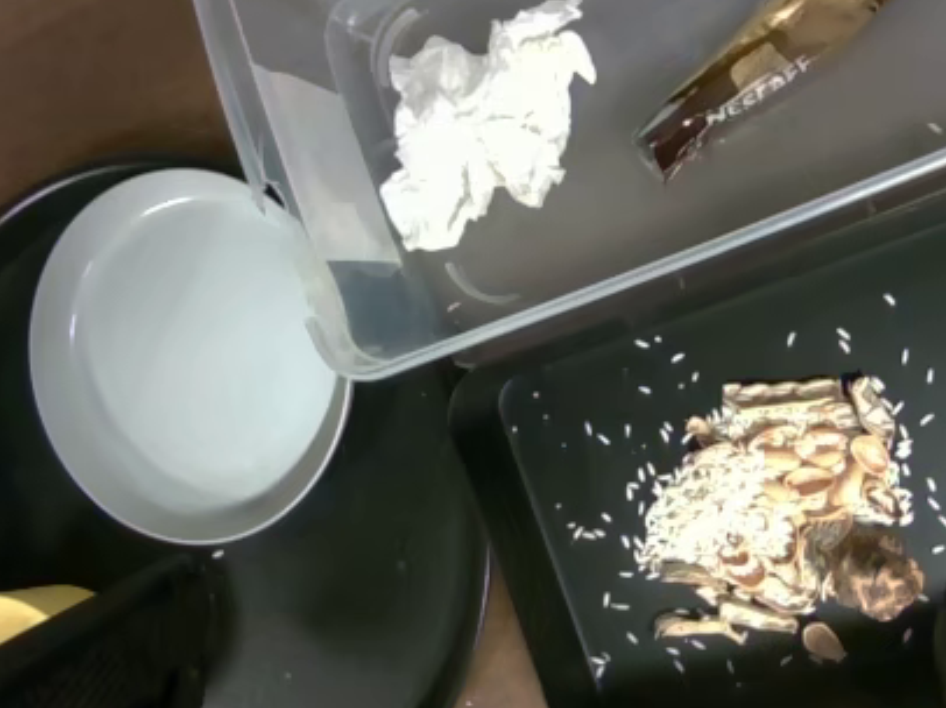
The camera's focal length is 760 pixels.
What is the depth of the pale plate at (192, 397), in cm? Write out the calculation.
Real size ≈ 18.9 cm
Edge pixels: (133, 180), (232, 539)
Apparent size = √((232 − 133)² + (539 − 180)²) = 372 px
Distance from the camera = focal length × real size ÷ apparent size = 760 × 18.9 ÷ 372 = 38.6 cm
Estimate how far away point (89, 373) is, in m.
0.405
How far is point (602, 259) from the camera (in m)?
0.345
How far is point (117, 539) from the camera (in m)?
0.409
